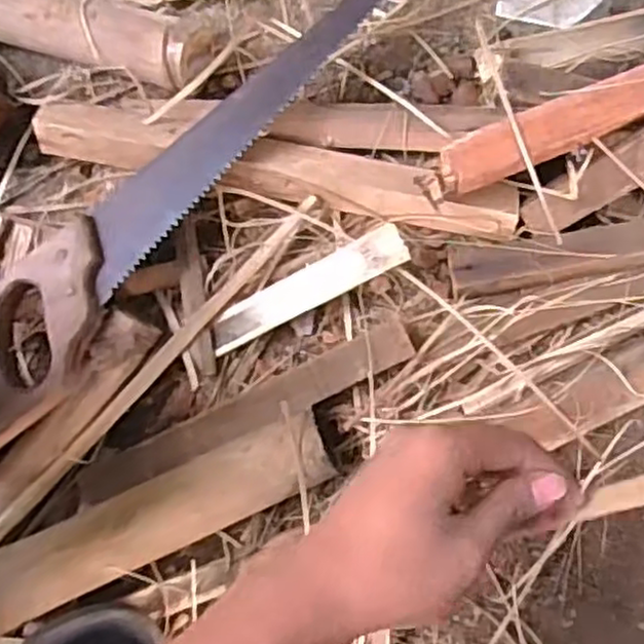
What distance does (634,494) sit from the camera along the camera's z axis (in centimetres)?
32.0

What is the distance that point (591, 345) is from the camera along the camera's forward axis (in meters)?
0.478

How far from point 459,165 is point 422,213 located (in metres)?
0.057

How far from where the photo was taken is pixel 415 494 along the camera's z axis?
30.3cm

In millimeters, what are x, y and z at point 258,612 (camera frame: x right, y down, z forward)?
(-24, 112, 287)

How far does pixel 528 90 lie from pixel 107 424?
37.5 centimetres

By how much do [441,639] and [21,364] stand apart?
35.3 centimetres

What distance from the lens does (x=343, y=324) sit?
1.710ft

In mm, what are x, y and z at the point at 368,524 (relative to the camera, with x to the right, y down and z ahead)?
(20, 84, 303)

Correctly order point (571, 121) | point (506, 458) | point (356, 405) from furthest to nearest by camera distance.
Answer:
point (356, 405) → point (571, 121) → point (506, 458)

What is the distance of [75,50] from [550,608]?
1.671 feet

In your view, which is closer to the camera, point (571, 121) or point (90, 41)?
point (571, 121)

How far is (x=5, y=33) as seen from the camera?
53.8 centimetres

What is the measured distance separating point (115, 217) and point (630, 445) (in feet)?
1.273

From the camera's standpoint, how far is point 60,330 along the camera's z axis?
1.628 ft

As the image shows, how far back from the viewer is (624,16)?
1.664 ft

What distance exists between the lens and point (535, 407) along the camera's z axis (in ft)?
1.569

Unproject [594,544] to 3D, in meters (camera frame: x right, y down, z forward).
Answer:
(0.190, 0.155, 0.486)

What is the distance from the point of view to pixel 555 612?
0.488 m

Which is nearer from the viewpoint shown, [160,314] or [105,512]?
[105,512]

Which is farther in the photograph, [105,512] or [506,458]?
[105,512]

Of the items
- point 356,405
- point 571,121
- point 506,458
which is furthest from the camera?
point 356,405

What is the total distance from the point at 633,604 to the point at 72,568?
1.220 ft
